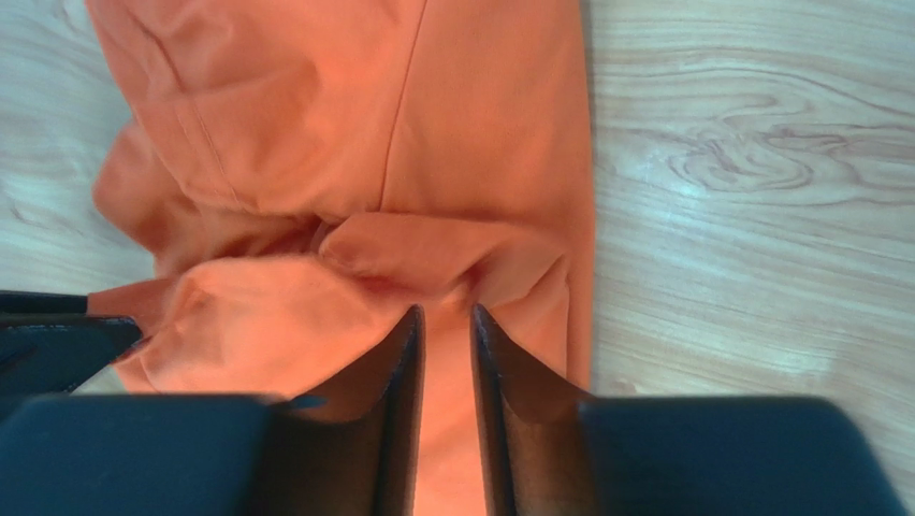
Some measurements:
Prompt: Measured only along the gripper's pointing direction, how far away from the fingertips is the orange cloth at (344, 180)?
Response: 49 mm

Prompt: what sideways move puts the gripper in line with the orange cloth?
Response: 39 mm left

